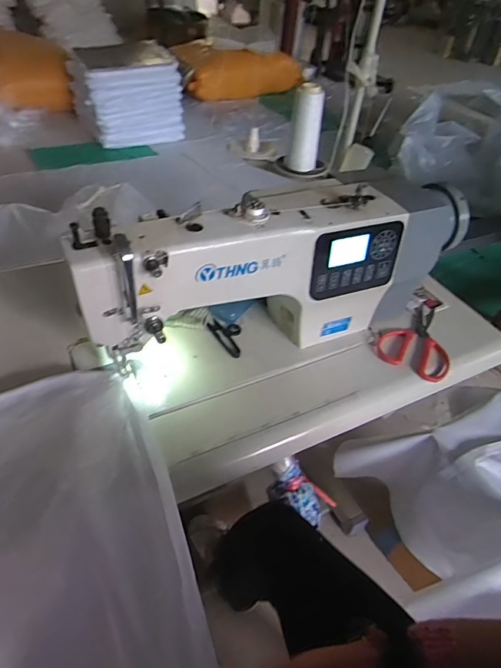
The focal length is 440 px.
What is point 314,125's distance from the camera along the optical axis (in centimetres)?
96.2

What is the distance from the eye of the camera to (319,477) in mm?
1392

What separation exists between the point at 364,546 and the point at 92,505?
3.312 ft

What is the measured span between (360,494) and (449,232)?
0.823 m

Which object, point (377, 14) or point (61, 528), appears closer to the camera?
point (61, 528)

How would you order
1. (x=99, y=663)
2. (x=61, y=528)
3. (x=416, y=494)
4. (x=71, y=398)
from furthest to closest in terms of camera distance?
(x=416, y=494) > (x=71, y=398) > (x=61, y=528) > (x=99, y=663)

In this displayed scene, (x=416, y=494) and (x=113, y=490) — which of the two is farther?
(x=416, y=494)

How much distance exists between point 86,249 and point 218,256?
0.496ft

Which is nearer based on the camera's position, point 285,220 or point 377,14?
point 285,220

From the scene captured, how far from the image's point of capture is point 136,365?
673 mm

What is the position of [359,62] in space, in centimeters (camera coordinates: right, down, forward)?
(21.0, -52.4, 84.8)

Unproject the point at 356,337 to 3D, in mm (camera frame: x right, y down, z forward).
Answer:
(186, 6, 770)

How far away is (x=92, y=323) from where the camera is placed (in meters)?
0.519

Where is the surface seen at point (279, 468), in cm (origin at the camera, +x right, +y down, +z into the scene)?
(5.2, 24.3, 79.0)

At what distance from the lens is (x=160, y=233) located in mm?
523

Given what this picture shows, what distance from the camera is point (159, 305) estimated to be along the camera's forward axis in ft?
1.798

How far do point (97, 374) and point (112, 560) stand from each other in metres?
0.252

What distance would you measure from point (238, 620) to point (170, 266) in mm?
926

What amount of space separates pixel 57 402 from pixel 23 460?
8.0 cm

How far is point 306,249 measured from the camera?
1.937ft

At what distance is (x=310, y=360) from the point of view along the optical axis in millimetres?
737

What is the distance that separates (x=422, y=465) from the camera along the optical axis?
93.8cm

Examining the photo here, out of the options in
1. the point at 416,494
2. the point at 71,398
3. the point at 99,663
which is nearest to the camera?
the point at 99,663
